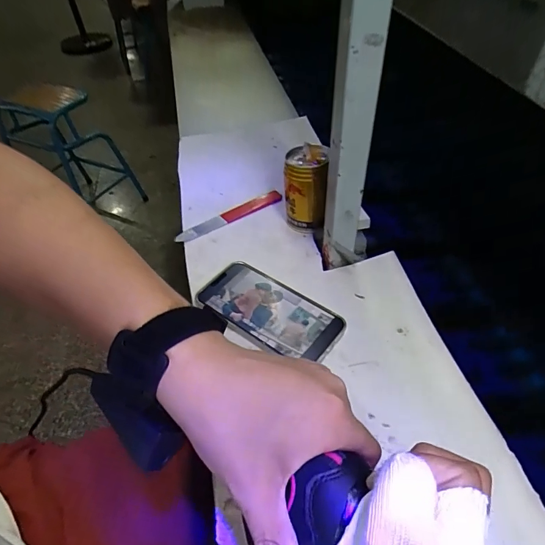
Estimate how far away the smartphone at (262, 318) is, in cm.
44.5
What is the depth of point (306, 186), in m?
0.486
